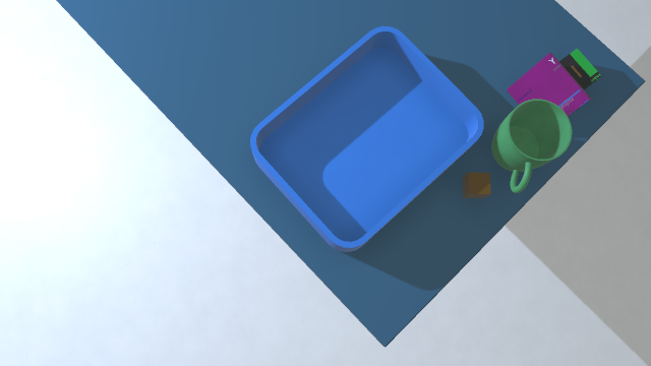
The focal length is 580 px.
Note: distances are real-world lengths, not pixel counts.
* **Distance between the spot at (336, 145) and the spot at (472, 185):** 21.7 centimetres
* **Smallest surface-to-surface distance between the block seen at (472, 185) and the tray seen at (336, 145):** 2.6 centimetres
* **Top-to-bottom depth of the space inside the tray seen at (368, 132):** 5.4 centimetres
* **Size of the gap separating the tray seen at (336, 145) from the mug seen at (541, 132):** 2.4 centimetres
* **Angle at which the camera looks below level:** 78 degrees
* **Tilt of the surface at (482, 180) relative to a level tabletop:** 0 degrees
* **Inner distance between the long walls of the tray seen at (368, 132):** 21.7 centimetres
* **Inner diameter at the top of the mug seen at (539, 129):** 8.8 centimetres
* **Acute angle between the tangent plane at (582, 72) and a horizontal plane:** 0 degrees
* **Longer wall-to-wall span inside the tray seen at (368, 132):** 28.1 centimetres
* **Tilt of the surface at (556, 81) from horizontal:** 46 degrees
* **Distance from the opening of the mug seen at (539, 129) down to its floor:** 9.7 centimetres
